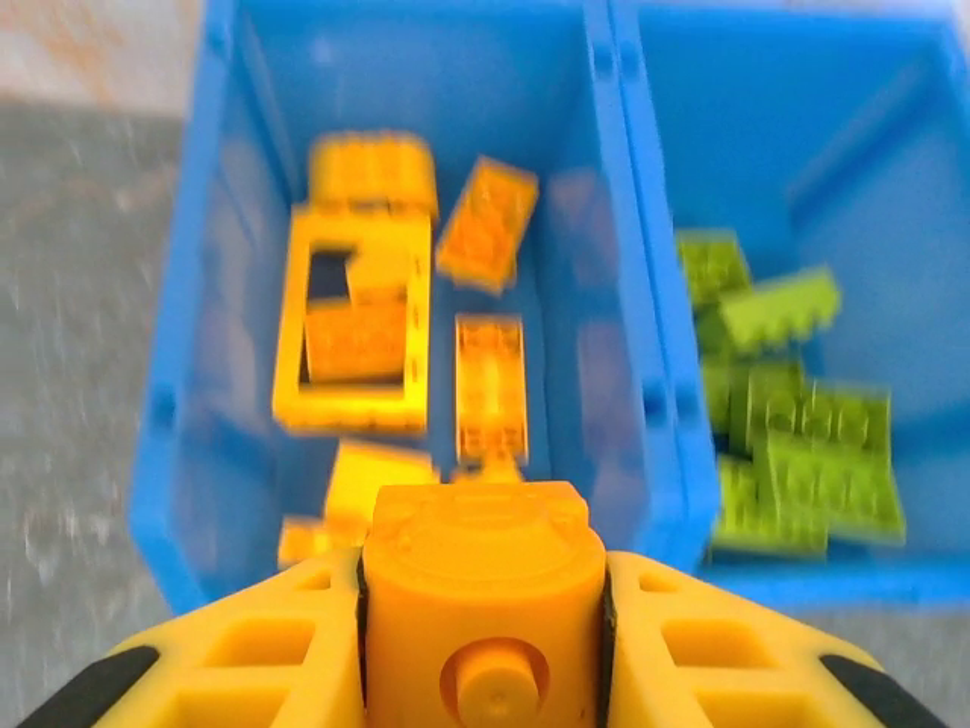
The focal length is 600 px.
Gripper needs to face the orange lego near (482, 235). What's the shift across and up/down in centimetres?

Left: 0.2cm and up: 0.6cm.

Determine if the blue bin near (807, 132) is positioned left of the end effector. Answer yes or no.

No.

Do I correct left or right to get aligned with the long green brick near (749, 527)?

Right.

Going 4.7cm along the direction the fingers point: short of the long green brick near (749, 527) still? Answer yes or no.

Yes.

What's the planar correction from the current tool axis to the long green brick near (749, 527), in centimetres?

Right: 10.5cm and down: 8.9cm.

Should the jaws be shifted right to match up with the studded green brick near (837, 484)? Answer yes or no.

Yes.

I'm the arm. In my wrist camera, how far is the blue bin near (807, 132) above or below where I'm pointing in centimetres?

Up: 4.8cm.

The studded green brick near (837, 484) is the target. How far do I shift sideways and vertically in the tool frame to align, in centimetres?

Right: 14.6cm and down: 7.9cm.

